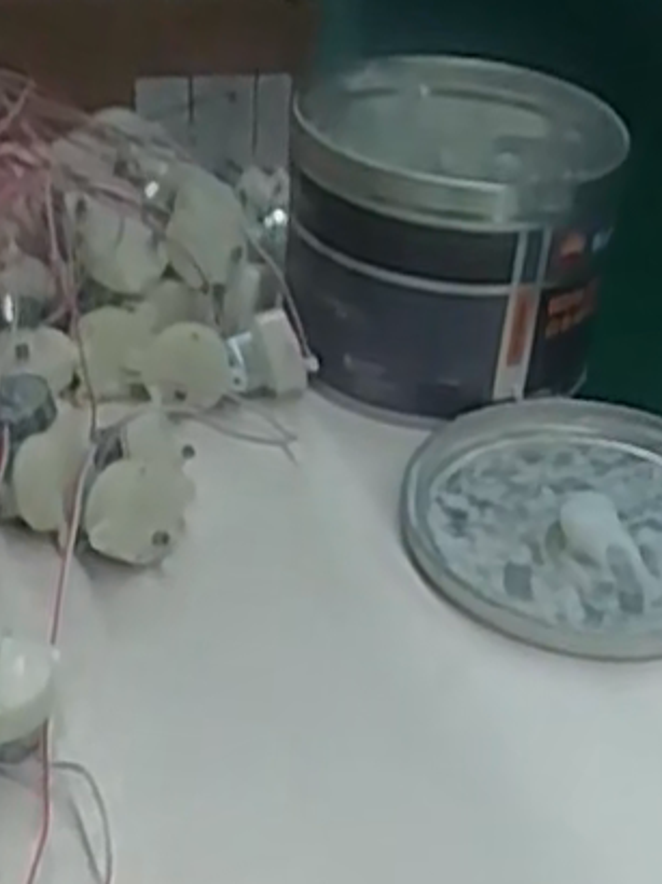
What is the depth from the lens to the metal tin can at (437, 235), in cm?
55.6
